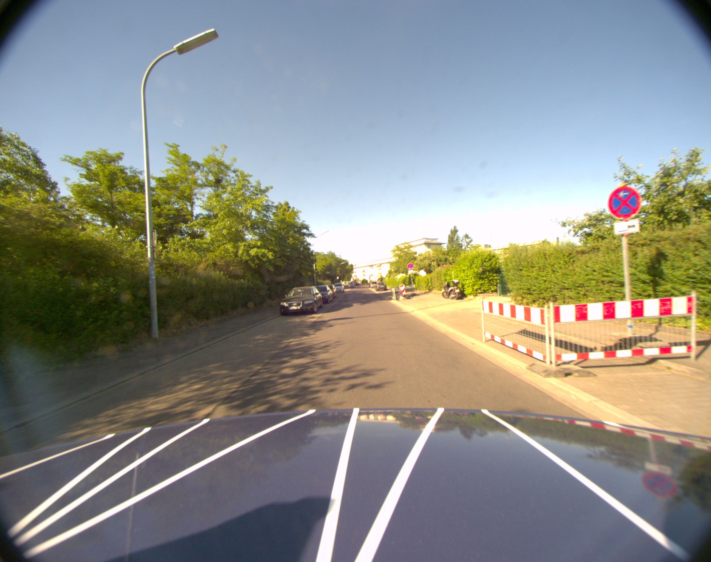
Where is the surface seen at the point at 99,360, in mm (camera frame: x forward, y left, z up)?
(5785, 5956, -1779)

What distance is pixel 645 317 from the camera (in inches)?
154

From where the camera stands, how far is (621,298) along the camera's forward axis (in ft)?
20.8

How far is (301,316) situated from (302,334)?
4.87 metres

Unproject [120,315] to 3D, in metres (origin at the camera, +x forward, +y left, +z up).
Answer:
(6.57, 6.22, -0.85)

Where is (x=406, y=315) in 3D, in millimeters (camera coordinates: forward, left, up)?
(11197, -2208, -1423)

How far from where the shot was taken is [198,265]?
10.9 m

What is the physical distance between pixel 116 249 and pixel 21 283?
4211 mm

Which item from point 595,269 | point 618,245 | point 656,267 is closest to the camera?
point 656,267

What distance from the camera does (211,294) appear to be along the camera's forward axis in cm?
1061

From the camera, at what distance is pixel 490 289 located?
15118 millimetres

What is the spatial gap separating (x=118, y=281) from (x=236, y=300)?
593cm

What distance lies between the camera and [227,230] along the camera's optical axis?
15542 mm

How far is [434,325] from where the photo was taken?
8.83m

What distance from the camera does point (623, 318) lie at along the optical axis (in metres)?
3.89

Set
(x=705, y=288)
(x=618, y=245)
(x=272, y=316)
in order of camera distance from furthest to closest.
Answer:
(x=272, y=316)
(x=618, y=245)
(x=705, y=288)

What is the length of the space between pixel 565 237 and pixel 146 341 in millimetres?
13336

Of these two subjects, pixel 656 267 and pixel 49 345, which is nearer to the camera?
pixel 49 345

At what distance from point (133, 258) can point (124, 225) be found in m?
10.1

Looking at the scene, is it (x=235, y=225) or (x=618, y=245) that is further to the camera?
(x=235, y=225)

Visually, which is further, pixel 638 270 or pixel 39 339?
pixel 638 270

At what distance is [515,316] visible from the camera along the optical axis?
4.72 meters

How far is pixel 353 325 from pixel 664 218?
31.3 feet
